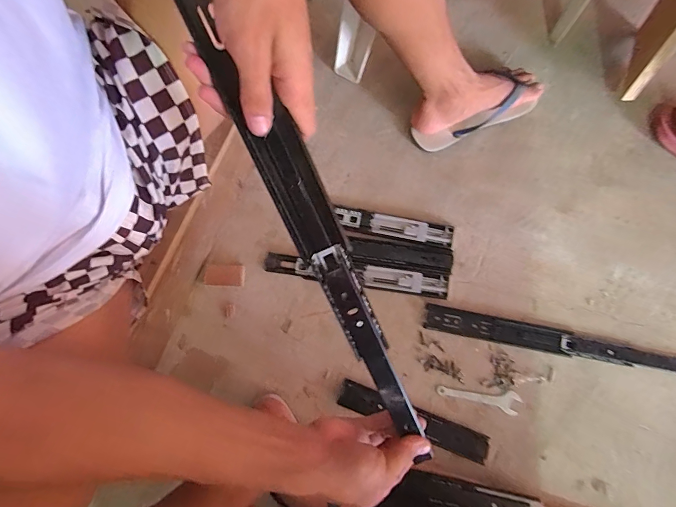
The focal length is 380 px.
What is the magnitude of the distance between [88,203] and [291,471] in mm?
294

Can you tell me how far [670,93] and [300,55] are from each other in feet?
2.927

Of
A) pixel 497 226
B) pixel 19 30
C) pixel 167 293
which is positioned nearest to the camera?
pixel 19 30

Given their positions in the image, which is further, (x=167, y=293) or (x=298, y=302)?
(x=298, y=302)

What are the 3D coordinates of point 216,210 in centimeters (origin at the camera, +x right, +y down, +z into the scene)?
(-20.6, -7.3, 62.7)

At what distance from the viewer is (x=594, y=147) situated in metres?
0.752

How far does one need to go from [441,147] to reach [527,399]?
467mm

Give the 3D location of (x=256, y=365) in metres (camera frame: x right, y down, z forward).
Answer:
(-0.144, 0.195, 0.655)

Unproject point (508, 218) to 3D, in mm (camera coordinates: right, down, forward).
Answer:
(309, -65, 720)

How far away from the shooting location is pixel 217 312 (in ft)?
2.180

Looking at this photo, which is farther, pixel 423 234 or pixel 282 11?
pixel 423 234

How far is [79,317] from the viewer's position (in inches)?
13.98

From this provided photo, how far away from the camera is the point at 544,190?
2.411ft

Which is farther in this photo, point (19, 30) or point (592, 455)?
point (592, 455)

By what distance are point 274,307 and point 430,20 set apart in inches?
19.45

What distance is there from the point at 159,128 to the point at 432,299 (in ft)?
1.654

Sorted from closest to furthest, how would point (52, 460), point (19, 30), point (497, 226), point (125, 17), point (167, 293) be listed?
point (19, 30), point (52, 460), point (125, 17), point (167, 293), point (497, 226)

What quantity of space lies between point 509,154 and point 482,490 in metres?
0.578

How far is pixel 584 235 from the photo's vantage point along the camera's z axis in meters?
0.722

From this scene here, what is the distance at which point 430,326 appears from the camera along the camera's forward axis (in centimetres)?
67.4

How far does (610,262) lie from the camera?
0.713 m

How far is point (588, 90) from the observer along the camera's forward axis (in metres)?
0.776

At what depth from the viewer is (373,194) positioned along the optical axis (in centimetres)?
71.2
